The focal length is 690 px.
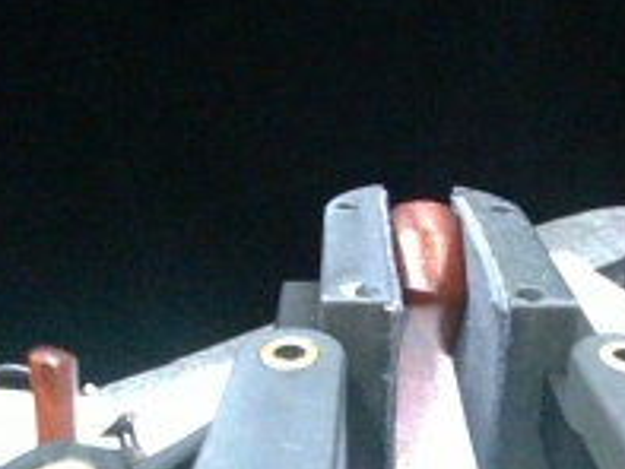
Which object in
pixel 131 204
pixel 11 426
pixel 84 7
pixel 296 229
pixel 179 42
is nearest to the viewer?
pixel 11 426

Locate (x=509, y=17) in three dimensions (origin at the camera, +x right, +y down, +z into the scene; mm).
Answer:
(360, -397, 1219)

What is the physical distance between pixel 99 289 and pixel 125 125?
277mm

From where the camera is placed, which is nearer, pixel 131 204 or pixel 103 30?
pixel 103 30

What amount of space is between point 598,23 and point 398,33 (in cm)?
46.4

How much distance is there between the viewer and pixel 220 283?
1.21 m

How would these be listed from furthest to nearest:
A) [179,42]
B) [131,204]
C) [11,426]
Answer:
[131,204], [179,42], [11,426]

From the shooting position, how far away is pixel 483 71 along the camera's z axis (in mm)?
1245

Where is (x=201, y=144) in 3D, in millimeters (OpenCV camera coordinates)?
(-172, -142, 1080)

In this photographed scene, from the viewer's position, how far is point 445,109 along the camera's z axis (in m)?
1.25

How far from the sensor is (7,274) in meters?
1.05

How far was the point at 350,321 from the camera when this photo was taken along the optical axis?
3.01 inches

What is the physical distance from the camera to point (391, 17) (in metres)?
1.12

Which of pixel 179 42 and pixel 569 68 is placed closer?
pixel 179 42

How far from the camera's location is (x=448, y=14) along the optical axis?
1162 mm

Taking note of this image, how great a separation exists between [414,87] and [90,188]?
0.57 m

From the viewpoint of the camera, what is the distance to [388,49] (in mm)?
1141

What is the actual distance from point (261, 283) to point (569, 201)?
722 millimetres

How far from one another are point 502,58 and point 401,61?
0.22 meters

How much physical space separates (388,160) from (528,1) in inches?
15.32

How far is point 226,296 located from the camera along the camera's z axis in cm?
122.7

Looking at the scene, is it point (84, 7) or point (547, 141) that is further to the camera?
point (547, 141)

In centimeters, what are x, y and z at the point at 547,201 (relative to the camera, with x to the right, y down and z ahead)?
(51.0, -7.3, 146.8)
